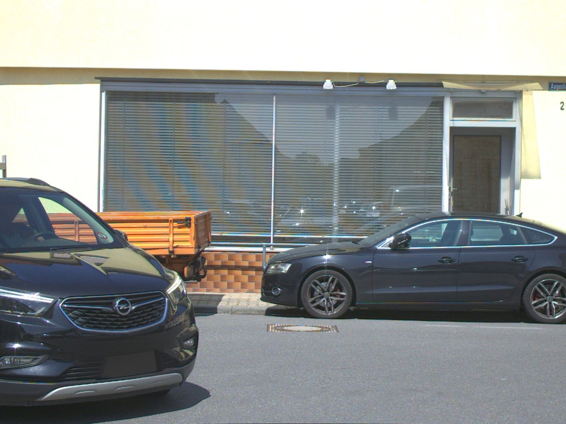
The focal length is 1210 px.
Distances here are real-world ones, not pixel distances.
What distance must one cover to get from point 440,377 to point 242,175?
8521 mm

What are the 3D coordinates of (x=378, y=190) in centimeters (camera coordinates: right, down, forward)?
(175, -38, 2213)

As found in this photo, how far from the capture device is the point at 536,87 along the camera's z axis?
58.5 ft

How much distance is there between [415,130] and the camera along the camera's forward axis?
22.1 m

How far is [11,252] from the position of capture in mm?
9443

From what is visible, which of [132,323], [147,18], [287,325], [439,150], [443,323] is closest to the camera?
[132,323]

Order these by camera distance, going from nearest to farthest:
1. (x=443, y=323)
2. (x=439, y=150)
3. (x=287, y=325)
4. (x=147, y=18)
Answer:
(x=287, y=325)
(x=443, y=323)
(x=147, y=18)
(x=439, y=150)

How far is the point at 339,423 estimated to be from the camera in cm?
818

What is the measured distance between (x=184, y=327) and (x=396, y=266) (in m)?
7.48

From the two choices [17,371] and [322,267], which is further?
[322,267]

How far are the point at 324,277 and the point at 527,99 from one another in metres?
4.91

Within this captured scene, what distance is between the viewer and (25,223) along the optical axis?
32.5ft

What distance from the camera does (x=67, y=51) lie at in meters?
18.1

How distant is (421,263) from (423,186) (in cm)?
706

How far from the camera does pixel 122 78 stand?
18194 mm

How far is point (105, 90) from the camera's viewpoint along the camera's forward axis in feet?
59.9

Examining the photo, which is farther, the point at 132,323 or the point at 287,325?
the point at 287,325

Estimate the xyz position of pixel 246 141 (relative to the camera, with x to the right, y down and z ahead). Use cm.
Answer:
(-55, -107, 1837)

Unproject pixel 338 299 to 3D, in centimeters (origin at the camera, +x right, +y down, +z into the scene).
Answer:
(70, 109, 1527)

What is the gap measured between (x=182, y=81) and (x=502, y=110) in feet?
22.1

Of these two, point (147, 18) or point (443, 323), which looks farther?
point (147, 18)

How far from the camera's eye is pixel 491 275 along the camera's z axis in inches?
597

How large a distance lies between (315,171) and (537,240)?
287 inches
